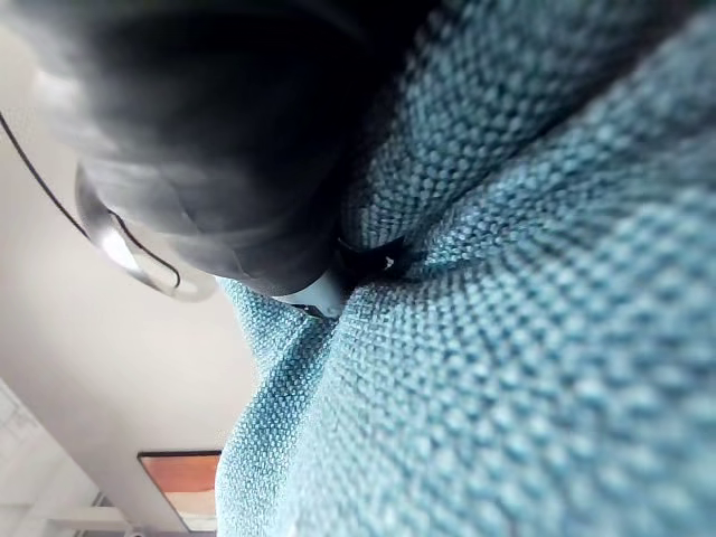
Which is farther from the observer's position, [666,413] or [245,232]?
[245,232]

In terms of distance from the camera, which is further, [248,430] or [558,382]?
[248,430]

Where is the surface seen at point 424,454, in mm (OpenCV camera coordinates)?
(12, 27, 53)

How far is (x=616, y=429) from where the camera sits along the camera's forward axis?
4.1 centimetres

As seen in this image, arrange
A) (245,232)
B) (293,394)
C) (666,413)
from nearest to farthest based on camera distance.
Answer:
(666,413)
(245,232)
(293,394)

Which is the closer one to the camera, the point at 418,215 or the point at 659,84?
the point at 659,84

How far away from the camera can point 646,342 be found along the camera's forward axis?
43 mm

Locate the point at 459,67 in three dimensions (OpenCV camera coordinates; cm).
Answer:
(1.6, -3.0, 4.8)

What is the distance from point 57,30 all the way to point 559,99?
6.5 cm

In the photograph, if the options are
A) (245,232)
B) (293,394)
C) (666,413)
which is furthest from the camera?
(293,394)

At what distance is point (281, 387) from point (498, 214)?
0.073m

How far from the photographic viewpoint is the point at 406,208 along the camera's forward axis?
0.067 m

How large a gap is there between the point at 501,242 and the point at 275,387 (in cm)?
7.1

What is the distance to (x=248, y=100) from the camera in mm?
45

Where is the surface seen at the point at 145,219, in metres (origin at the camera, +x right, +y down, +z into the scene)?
(-0.036, -0.011, 0.060)

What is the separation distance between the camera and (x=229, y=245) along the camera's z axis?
2.60 inches

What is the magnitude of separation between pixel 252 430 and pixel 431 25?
0.333 ft

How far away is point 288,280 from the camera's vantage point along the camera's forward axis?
2.93 inches

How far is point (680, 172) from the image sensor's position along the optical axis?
0.045 meters

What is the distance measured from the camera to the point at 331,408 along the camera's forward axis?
7.0cm

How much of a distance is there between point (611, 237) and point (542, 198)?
0.012 meters

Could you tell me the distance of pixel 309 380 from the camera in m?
0.097

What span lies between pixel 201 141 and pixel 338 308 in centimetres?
5.9
